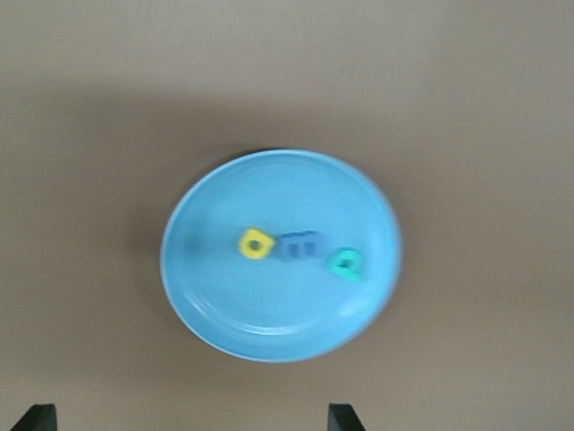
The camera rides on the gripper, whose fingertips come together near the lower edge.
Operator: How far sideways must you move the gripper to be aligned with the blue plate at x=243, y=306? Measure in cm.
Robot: right: 2.9 cm
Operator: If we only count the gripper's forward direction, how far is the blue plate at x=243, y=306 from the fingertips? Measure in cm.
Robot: approximately 25.8 cm
